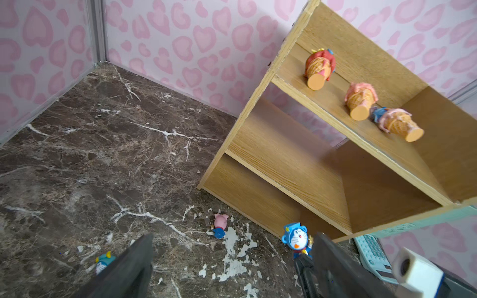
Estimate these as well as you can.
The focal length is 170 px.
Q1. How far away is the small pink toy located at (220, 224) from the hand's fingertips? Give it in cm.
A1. 31 cm.

